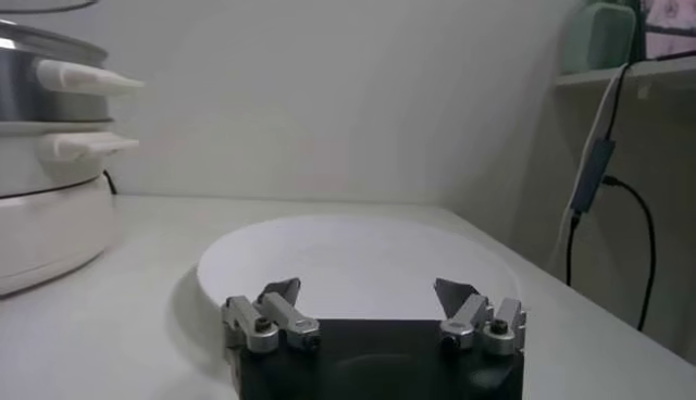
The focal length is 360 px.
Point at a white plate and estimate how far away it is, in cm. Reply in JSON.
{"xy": [368, 261], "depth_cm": 43.1}
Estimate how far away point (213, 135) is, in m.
0.66
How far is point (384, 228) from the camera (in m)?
0.50
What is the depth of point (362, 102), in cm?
68.4
